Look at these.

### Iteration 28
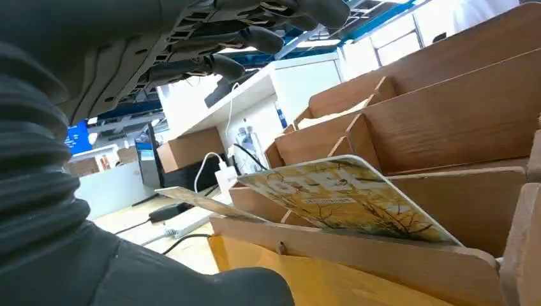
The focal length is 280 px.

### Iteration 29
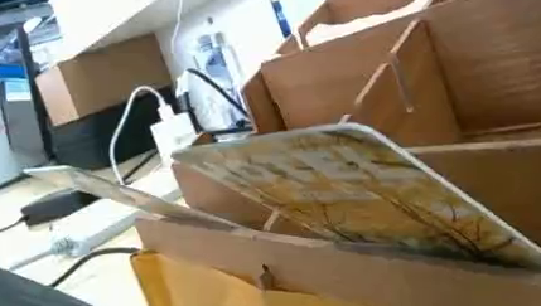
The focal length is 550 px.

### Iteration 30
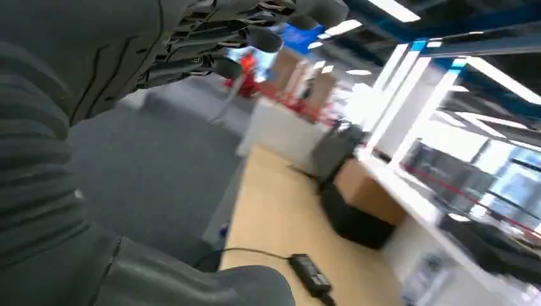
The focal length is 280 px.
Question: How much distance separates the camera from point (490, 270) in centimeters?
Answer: That's 47.9 centimeters.

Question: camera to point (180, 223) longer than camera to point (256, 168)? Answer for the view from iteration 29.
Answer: yep

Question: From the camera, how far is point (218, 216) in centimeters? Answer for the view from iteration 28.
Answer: 21.1 centimeters, roughly.

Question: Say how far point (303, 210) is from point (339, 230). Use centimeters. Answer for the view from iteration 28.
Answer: Estimated: 2.0 centimeters.

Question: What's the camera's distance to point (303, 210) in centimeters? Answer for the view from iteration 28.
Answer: The depth is 10.7 centimeters.

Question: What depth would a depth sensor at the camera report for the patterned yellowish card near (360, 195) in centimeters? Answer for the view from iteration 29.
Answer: About 9.3 centimeters.

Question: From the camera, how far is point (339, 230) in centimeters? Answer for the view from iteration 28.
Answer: Its depth is about 11.4 centimeters.

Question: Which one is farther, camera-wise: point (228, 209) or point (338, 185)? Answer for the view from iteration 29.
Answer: The farther one is point (228, 209).

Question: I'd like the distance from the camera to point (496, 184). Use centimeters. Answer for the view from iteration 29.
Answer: 12.1 centimeters, roughly.

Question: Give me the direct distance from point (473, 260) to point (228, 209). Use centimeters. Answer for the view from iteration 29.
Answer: ~14.7 centimeters

